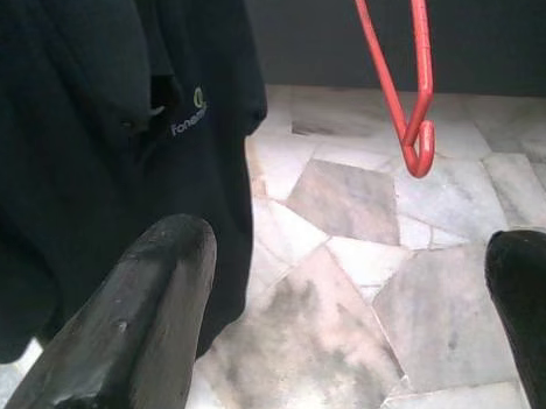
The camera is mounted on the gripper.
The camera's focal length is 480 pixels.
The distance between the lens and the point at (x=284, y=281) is 102cm.
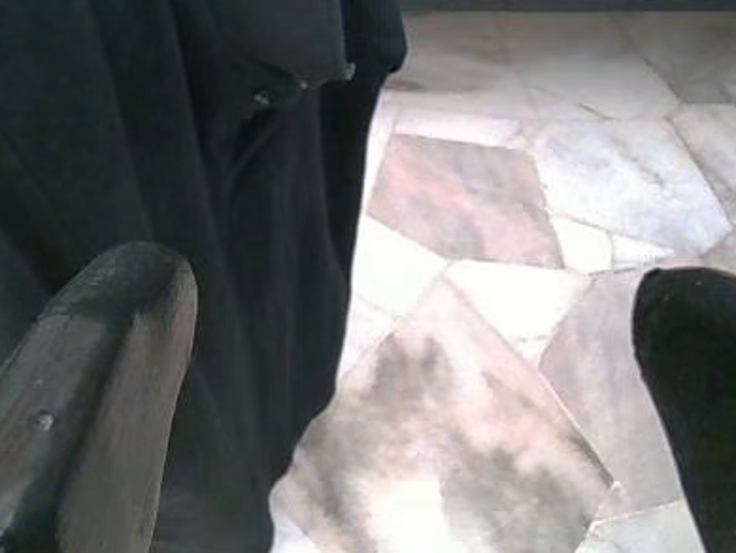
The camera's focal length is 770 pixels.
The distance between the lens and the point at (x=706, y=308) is 9cm.
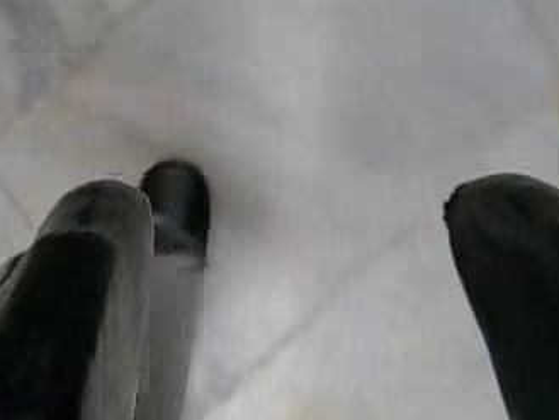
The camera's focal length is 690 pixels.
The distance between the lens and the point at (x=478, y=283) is 10cm.
